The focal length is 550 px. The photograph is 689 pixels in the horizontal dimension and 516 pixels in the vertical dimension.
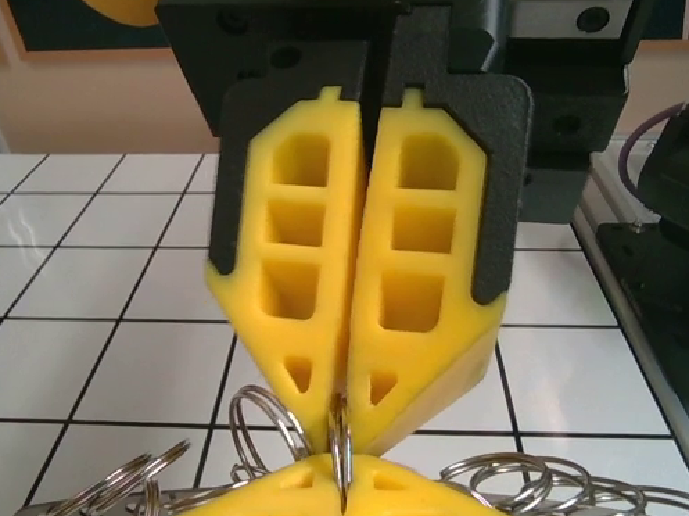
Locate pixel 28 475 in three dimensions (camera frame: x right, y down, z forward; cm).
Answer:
(-19.9, 13.6, 33.3)

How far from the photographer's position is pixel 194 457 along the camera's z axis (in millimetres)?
342

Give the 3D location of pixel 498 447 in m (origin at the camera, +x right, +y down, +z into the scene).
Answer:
(0.098, 0.120, 0.343)

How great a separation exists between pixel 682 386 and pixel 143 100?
655 millimetres

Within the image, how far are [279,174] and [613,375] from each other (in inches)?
14.31

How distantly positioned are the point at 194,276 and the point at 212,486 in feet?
0.692

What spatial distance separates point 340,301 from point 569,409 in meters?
0.325

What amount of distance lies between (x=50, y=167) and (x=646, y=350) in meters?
0.659

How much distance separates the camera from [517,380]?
386 mm

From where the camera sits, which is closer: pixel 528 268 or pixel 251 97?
pixel 251 97

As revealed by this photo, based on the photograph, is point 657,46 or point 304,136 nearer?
point 304,136

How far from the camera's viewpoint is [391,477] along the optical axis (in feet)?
0.263

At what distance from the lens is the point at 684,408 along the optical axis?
0.364 meters

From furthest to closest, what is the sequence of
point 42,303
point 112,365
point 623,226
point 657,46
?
point 657,46, point 623,226, point 42,303, point 112,365

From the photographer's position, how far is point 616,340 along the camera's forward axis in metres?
0.415

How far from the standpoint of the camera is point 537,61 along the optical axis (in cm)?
12.7

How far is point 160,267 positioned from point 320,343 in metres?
0.439

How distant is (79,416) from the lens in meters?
0.368

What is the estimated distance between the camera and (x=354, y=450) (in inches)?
3.56

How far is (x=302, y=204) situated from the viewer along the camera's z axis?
0.100 m

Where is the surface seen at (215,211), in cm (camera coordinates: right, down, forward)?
(-2.4, -0.9, 10.2)

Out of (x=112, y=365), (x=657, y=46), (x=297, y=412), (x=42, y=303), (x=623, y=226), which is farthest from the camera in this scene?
(x=657, y=46)

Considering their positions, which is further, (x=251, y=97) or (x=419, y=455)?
(x=419, y=455)
